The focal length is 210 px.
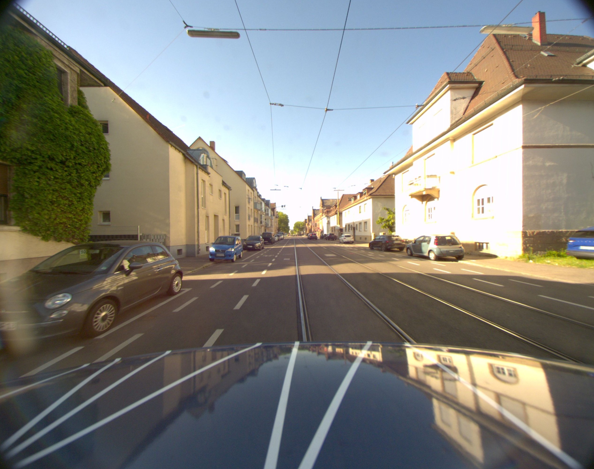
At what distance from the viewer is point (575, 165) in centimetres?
1068

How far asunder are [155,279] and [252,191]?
32195mm

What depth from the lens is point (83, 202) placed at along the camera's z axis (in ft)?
22.4

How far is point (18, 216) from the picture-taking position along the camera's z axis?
215 inches

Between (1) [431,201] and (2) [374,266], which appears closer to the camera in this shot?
(2) [374,266]

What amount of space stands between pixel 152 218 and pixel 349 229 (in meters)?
37.7

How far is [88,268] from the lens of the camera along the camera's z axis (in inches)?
189

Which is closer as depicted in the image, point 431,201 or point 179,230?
point 179,230

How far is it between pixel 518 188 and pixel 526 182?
0.37 meters

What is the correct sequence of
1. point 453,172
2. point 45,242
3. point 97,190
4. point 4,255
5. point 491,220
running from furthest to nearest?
point 453,172 > point 491,220 > point 97,190 > point 45,242 > point 4,255

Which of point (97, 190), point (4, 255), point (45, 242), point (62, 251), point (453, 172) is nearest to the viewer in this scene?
point (4, 255)

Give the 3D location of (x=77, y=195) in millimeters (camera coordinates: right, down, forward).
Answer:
(-6814, -1205, 6658)

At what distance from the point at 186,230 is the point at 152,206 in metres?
2.65

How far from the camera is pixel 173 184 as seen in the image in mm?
13358

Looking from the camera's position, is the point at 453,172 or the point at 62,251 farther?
the point at 453,172

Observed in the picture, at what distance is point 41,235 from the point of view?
595cm

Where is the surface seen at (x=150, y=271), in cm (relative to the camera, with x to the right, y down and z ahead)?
(-335, 86, 493)

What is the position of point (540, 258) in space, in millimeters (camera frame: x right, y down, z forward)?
(12170, 1183, 10654)

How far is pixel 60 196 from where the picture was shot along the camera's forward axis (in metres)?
6.14

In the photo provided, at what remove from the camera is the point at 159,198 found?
12.9 m

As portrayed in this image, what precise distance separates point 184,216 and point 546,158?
20704 mm

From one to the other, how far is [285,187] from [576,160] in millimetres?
17313

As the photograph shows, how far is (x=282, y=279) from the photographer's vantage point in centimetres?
789
